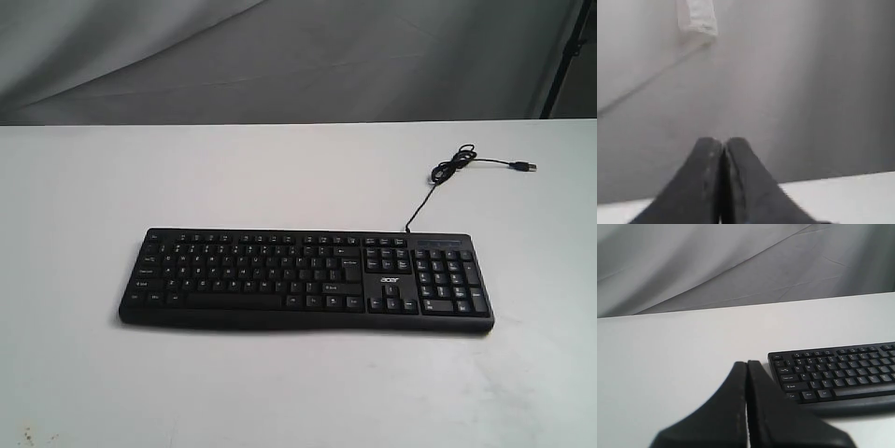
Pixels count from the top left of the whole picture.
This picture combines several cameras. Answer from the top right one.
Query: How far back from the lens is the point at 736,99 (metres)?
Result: about 1.133 m
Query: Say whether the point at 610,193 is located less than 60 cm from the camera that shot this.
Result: no
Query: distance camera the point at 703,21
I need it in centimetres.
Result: about 105.6 cm
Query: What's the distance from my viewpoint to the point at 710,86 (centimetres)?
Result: about 111.7 cm
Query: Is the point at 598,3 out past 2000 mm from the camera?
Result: no
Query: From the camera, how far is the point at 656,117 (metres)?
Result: about 1.122 m
